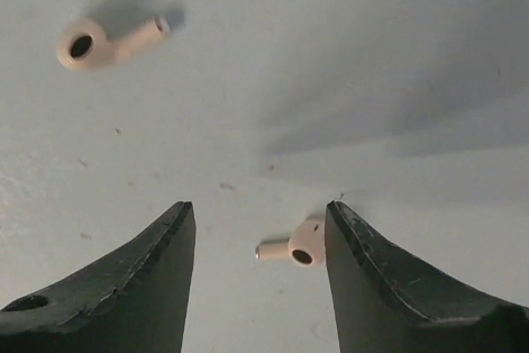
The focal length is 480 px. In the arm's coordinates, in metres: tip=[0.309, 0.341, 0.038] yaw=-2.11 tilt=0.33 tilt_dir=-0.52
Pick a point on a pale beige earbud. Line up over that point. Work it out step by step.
Pale beige earbud: at (87, 52)
Spot straight below the gripper: (260, 167)
Gap right in the image ~ -0.047 m
Gap up in the image ~ 0.048 m
Image right, in the arm's axes = (cos(yaw), sin(yaw)) = (cos(-2.11), sin(-2.11)) = (-0.513, -0.858)
Image up, in the arm's axes = (-sin(yaw), cos(yaw)) = (0.858, -0.513)
Move = gap right * image right + gap up * image up = -0.047 * (-0.513, -0.858) + 0.048 * (0.858, -0.513) = (0.065, 0.016) m
Goal = tip + move = (0.309, 0.341) + (0.065, 0.016) = (0.374, 0.357) m
Length of the move = sqrt(0.065**2 + 0.016**2) = 0.067 m
Lined up already (within 0.02 m)? 0.067 >= 0.02, so no
